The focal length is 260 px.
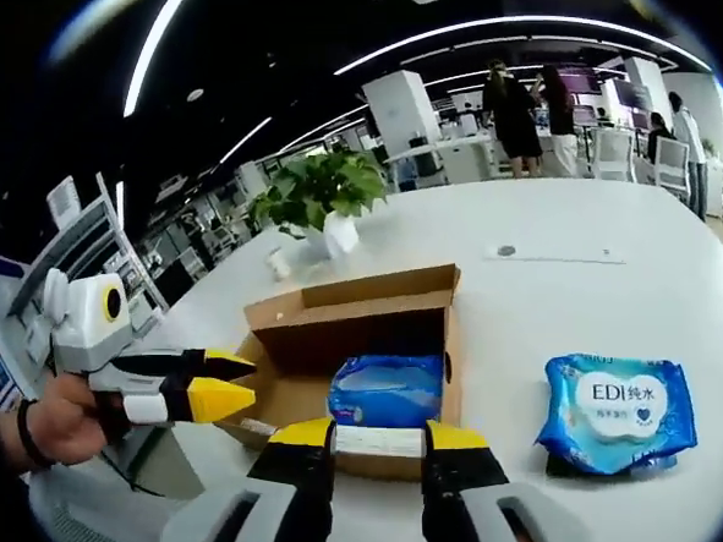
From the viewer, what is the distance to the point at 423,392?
0.20m

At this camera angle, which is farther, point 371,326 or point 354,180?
point 354,180

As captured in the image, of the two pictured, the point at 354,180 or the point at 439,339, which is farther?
the point at 354,180

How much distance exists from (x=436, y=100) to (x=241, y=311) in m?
6.44

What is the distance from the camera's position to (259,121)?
4.47 metres

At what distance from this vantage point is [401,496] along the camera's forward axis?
16.9 centimetres

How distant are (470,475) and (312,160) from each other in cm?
63.5

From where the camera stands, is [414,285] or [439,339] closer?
[439,339]

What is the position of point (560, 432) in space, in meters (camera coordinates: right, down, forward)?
(0.152, 0.119, 0.124)

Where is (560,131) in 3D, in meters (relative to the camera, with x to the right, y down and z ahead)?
(1.881, -1.455, 1.697)

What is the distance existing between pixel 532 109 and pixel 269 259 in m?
2.69

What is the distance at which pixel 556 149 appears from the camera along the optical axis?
183.1 centimetres

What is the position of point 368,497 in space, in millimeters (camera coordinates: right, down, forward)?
(3, 214, 177)

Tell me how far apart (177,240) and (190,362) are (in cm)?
610.1

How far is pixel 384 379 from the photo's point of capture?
233 mm

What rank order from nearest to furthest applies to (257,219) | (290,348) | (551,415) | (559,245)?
(551,415) < (290,348) < (559,245) < (257,219)

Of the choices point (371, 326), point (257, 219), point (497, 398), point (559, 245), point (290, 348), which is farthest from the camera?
point (257, 219)

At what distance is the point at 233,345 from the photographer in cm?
53.6

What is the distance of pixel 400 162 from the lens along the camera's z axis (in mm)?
4145

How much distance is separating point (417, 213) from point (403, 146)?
489.0cm

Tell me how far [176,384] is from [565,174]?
3.02 m

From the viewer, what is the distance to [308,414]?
0.30m

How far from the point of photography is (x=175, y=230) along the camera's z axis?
185.33 inches
